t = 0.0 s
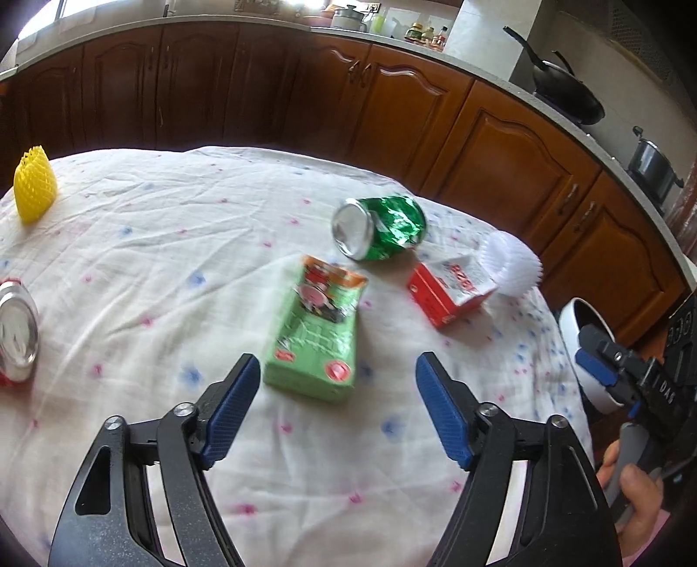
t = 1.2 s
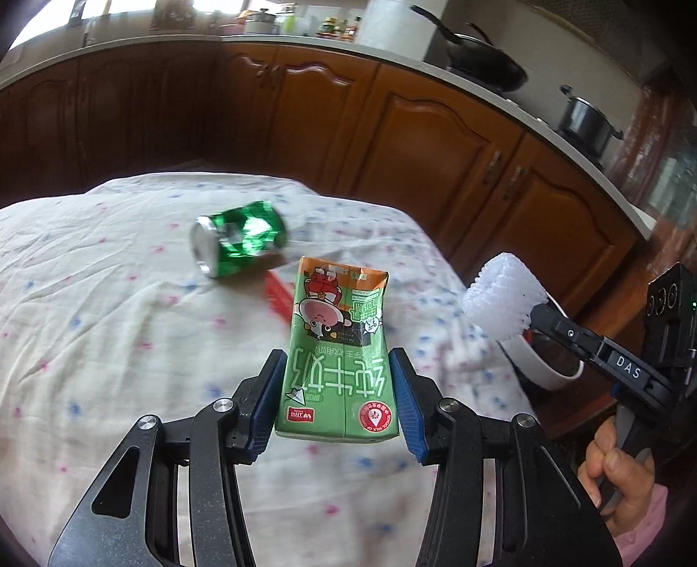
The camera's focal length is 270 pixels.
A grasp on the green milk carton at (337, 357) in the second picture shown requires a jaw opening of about 4.1 cm.
